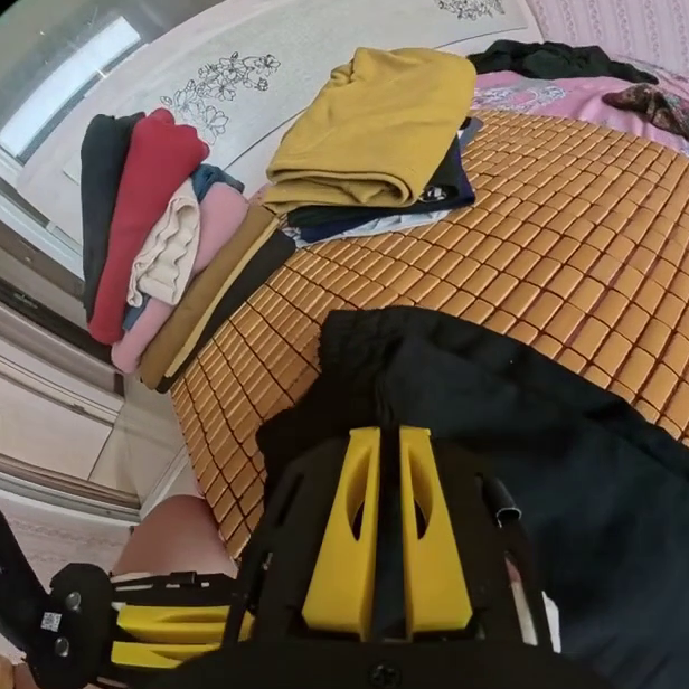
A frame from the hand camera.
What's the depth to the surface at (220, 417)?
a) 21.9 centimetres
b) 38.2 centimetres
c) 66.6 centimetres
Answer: b) 38.2 centimetres
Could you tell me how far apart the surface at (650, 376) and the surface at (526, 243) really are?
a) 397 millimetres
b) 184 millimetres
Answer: b) 184 millimetres
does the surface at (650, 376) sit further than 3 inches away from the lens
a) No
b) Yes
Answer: b) Yes
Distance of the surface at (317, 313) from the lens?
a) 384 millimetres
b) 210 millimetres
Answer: a) 384 millimetres
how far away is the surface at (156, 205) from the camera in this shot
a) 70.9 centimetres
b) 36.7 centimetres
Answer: b) 36.7 centimetres
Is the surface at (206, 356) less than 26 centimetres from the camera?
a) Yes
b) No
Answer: b) No
